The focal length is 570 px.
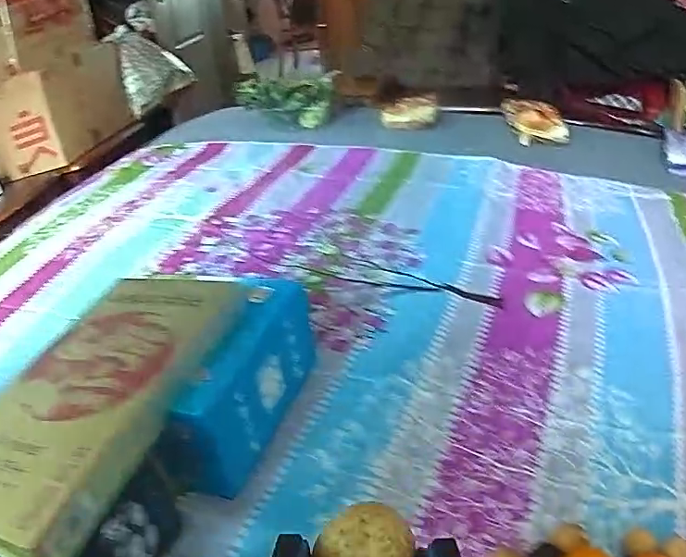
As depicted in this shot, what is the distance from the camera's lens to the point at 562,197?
810 millimetres

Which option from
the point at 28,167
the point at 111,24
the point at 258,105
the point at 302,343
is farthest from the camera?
the point at 111,24

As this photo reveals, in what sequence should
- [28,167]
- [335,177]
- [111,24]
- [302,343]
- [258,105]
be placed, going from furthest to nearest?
[111,24] → [28,167] → [258,105] → [335,177] → [302,343]

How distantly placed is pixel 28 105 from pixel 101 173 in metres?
0.663

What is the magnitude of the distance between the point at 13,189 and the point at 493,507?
1626mm

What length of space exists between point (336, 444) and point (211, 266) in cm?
33.4

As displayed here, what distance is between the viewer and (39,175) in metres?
1.540

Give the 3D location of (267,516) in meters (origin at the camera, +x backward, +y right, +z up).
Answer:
(-0.363, -0.054, -0.161)

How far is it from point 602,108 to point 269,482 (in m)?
1.438

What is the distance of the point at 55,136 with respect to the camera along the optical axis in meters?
1.498

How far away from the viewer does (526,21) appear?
1.399m

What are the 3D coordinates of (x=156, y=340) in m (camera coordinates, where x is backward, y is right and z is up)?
(-0.362, -0.123, -0.038)

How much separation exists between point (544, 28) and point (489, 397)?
4.160 feet

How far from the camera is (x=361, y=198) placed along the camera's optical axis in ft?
2.700

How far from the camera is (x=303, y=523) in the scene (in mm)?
357

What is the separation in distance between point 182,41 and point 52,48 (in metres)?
0.852

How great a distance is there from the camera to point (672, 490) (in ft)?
1.168

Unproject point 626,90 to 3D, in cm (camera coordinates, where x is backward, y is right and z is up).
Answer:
(-138.2, 75.8, 56.1)

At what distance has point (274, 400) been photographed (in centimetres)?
43.4

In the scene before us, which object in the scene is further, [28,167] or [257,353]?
[28,167]

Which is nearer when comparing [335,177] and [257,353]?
[257,353]

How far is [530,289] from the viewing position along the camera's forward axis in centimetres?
59.2

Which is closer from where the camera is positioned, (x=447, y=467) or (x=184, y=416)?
(x=184, y=416)
